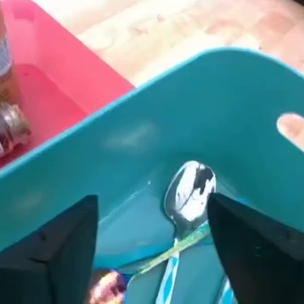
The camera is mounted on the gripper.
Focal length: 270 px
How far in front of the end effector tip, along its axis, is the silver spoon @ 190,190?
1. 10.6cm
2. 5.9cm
1
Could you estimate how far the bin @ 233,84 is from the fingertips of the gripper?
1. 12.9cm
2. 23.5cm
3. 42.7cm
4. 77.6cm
1
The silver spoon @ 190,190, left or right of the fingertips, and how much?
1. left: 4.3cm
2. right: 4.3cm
2
